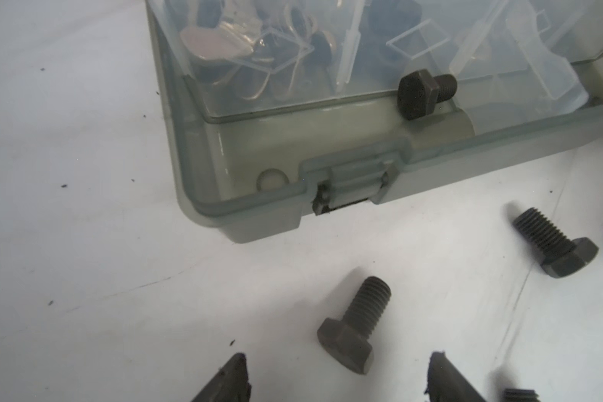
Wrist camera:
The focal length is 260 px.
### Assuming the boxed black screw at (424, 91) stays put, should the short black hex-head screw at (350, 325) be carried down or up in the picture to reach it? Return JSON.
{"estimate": "up"}

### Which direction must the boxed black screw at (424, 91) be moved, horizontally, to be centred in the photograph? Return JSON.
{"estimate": "left"}

